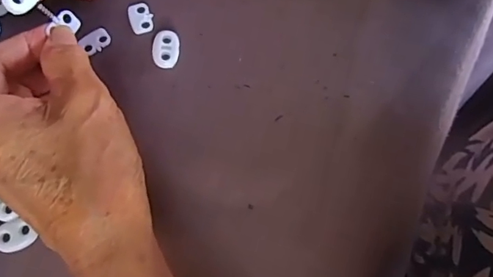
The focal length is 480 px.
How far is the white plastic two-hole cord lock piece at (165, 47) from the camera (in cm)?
27.7
